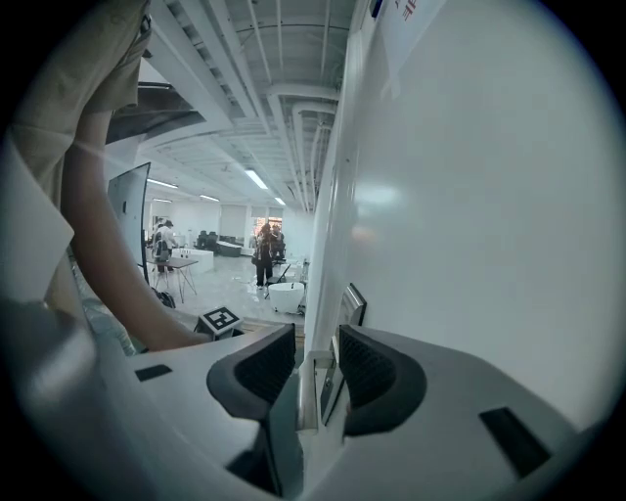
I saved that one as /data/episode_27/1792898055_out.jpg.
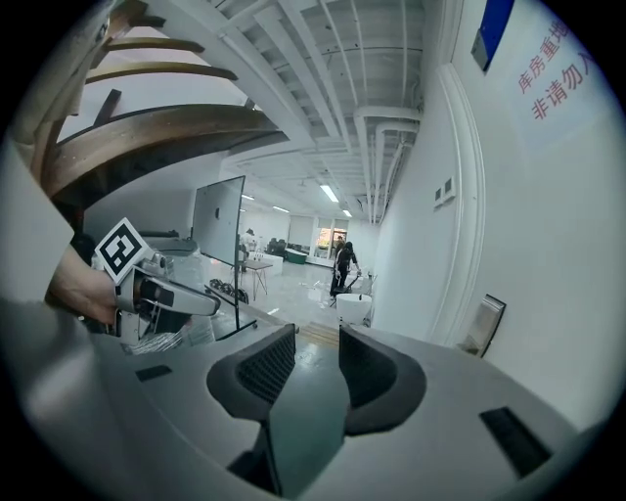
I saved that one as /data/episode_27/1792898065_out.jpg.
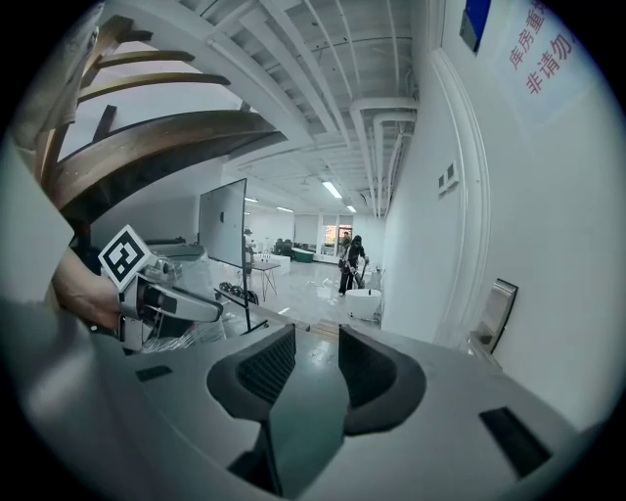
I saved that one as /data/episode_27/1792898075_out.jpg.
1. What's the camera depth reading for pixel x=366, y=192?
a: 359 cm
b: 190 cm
a
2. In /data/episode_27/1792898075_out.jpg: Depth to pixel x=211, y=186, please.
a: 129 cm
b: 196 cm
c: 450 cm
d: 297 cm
b
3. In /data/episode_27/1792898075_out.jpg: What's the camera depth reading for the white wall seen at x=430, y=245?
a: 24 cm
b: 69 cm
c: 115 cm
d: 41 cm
b
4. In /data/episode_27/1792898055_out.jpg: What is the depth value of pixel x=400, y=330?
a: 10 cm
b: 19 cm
a
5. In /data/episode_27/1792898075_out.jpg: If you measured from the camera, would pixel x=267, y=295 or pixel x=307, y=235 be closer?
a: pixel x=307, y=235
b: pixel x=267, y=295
b
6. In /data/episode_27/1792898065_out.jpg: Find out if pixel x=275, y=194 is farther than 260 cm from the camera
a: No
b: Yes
b
